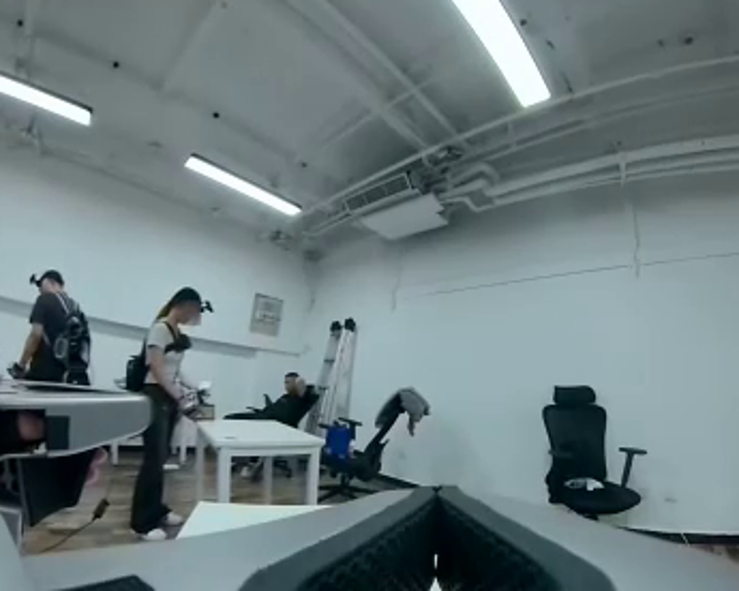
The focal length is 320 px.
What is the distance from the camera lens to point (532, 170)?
2773 mm

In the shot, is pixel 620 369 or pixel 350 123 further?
pixel 350 123

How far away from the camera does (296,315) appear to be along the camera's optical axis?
15.936 ft

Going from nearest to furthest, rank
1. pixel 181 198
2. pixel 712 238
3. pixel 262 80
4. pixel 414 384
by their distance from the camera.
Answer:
pixel 712 238
pixel 262 80
pixel 414 384
pixel 181 198

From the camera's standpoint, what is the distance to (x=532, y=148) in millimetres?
2696

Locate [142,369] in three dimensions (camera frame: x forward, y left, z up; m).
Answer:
(1.847, 1.423, -0.420)

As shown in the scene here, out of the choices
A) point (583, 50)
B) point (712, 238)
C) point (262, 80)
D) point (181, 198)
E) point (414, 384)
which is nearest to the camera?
point (712, 238)

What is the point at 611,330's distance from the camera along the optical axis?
207.5 cm

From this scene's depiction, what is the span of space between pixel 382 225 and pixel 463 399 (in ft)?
6.776

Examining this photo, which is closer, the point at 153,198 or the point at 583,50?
the point at 583,50

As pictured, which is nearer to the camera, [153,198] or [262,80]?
[262,80]

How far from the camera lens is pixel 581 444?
1846mm

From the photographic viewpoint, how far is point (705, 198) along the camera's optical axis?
1720 mm

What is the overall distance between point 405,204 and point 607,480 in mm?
3018

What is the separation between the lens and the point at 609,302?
214.0 centimetres

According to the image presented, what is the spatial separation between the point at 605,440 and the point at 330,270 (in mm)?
4177

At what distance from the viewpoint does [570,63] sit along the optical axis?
6.774ft

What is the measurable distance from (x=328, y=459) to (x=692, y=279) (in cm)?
326.6

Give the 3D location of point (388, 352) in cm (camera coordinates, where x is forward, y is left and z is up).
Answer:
(371.6, -21.4, -65.9)

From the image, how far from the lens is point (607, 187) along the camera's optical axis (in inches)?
94.15

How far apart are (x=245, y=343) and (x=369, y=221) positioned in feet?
7.573

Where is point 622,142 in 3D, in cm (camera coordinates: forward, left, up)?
(224.8, -220.2, 147.6)

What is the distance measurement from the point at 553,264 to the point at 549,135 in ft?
3.728
